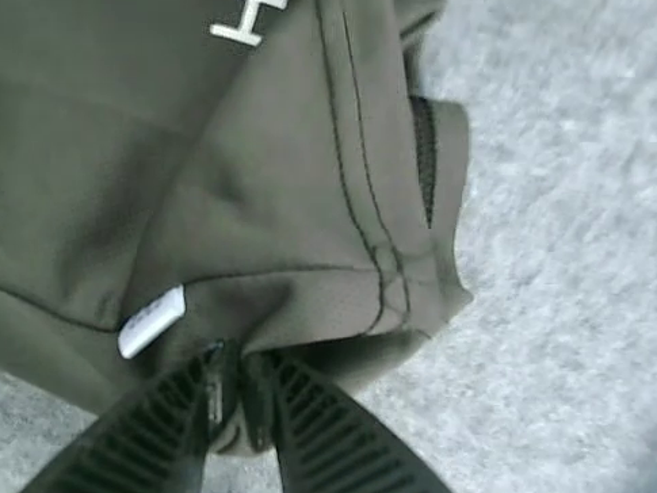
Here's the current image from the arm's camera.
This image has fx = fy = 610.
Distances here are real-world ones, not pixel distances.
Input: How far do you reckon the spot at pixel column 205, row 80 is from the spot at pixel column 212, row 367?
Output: It's about 9.3 cm.
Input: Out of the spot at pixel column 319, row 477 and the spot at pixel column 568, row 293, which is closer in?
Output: It looks like the spot at pixel column 319, row 477 is nearer.
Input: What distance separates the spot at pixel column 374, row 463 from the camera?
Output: Maybe 9.4 cm.
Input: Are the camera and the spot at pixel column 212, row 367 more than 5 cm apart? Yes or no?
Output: Yes.
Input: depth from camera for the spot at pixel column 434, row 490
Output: Its depth is about 8.8 cm.
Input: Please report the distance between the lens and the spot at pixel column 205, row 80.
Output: About 17.7 cm from the camera.
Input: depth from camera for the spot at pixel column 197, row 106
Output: Around 17.7 cm.
